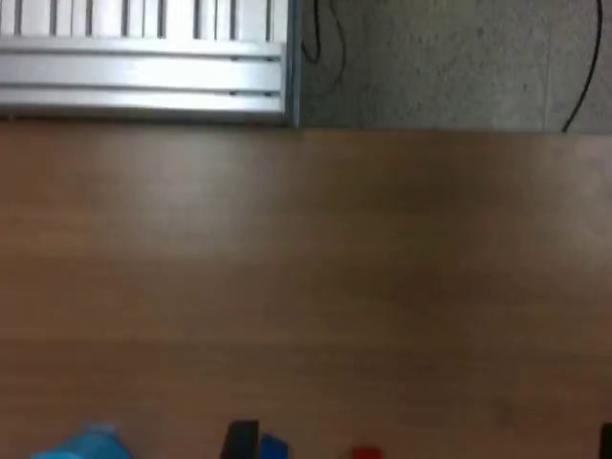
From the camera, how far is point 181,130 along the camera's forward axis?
0.544m

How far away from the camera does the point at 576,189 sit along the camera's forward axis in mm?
544

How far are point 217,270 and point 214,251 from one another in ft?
0.060

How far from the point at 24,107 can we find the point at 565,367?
0.531 m

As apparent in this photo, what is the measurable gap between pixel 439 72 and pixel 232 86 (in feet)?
3.146

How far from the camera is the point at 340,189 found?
21.45 inches

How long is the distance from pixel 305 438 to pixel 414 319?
15.1 cm

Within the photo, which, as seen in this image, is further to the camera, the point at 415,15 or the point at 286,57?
the point at 415,15

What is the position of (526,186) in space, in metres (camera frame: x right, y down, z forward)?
(0.205, -0.041, 0.544)

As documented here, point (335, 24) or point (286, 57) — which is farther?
point (335, 24)

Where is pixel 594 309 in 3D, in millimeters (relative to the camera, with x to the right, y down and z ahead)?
(268, 72, 547)

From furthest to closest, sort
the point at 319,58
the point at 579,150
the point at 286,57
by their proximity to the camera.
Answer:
the point at 319,58 > the point at 579,150 > the point at 286,57

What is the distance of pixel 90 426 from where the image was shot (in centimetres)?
55.0

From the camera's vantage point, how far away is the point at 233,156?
21.42 inches

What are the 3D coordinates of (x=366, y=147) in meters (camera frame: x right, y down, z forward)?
(0.057, -0.078, 0.544)

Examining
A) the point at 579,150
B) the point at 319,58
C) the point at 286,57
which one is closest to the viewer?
the point at 286,57

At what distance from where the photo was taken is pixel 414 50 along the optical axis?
133.5 centimetres

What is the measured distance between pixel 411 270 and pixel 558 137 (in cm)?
18.2

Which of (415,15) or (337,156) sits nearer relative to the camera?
(337,156)

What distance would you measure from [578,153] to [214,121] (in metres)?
0.335

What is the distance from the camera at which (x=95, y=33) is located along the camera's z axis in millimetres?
495

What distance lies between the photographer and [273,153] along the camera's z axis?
544 millimetres

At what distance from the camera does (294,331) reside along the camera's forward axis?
54.8 cm
